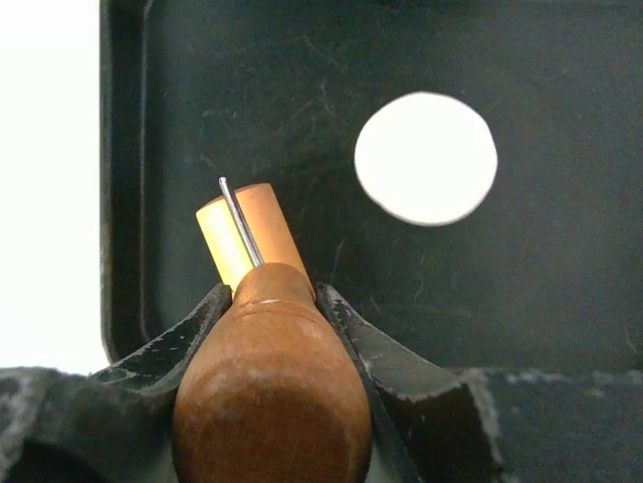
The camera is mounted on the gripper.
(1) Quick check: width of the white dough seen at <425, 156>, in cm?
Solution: 7.7 cm.
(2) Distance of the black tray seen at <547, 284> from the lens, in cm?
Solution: 24.9 cm.
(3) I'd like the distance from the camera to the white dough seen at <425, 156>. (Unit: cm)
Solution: 23.8 cm.
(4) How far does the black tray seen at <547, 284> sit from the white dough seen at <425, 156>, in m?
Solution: 0.104 m.
